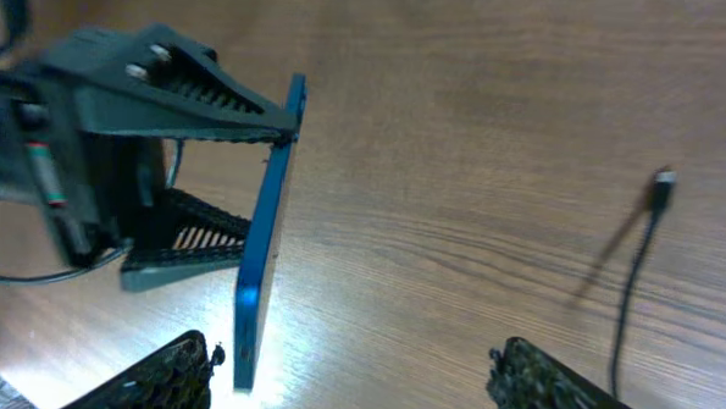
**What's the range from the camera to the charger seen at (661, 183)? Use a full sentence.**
Along the camera's viewing axis, the charger seen at (661, 183) is 245 mm out.

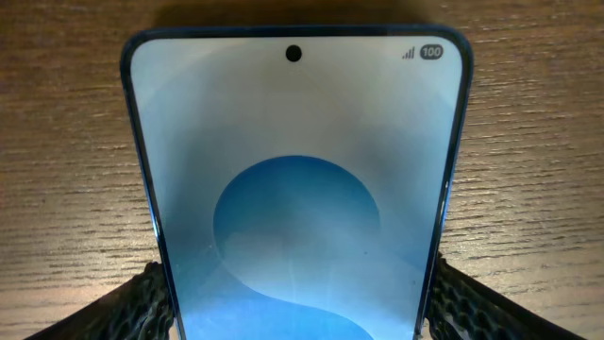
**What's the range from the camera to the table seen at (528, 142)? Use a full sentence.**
Along the camera's viewing axis, the table seen at (528, 142) is 81 mm out.

